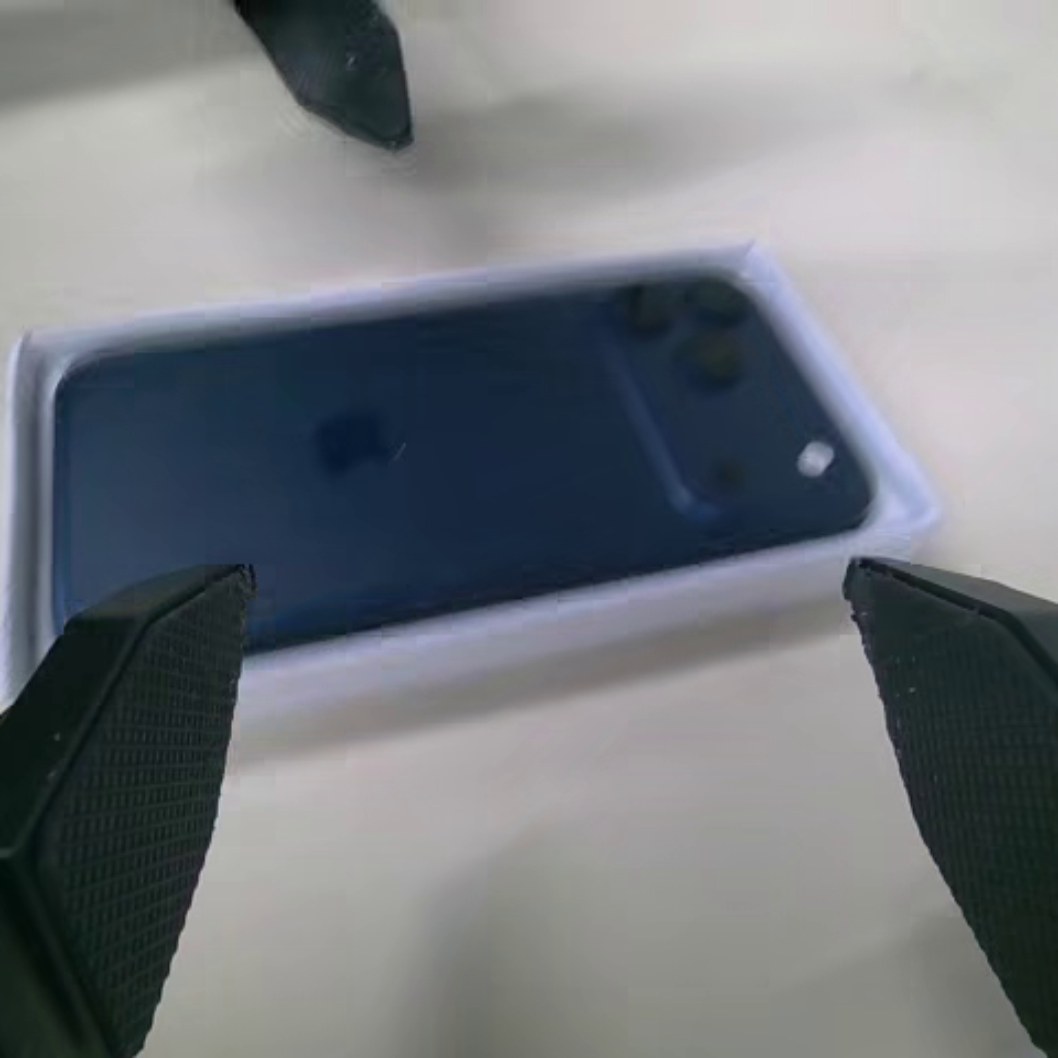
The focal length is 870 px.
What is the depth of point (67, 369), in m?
0.198
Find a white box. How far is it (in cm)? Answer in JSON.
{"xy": [439, 649], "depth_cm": 16.1}
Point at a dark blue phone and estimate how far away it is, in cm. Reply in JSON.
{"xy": [622, 474], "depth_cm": 18.4}
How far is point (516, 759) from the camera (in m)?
0.148
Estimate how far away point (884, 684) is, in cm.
9.3
